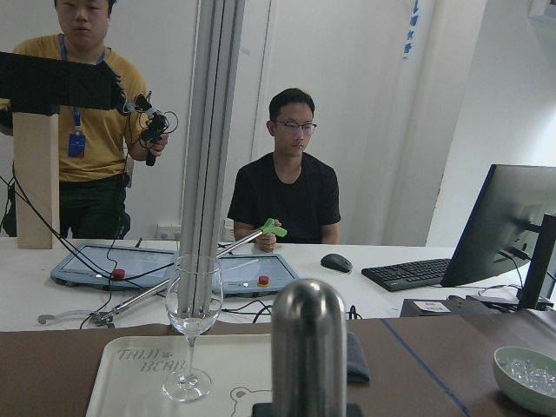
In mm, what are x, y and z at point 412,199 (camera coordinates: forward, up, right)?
(2526, 72, 835)

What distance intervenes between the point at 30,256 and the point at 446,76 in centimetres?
220.4

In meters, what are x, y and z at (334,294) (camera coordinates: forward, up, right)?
(0.124, -0.025, 0.017)

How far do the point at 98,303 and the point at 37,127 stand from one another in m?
0.549

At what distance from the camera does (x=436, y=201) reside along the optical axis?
235.9 cm

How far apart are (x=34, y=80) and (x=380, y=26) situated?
87.22 inches

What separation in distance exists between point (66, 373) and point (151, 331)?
5.92 inches

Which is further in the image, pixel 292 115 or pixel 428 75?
pixel 428 75

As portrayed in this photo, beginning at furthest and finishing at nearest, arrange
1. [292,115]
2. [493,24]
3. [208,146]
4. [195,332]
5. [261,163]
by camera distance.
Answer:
[493,24]
[261,163]
[292,115]
[208,146]
[195,332]

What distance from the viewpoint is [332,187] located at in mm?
1763

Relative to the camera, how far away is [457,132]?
225.4 cm

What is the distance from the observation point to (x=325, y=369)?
115mm

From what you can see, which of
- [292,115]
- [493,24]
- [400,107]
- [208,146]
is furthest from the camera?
[400,107]

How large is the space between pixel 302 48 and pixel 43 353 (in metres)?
2.370

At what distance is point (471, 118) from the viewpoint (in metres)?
2.254

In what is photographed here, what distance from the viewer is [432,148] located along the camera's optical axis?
238.6cm

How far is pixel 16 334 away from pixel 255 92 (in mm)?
2162

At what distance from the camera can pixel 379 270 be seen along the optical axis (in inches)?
53.41

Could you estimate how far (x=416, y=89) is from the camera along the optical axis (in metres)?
2.501

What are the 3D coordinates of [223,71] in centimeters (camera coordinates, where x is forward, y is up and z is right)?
(60.4, 20.8, -8.2)

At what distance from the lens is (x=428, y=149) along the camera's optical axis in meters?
2.413

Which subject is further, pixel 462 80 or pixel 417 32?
pixel 417 32
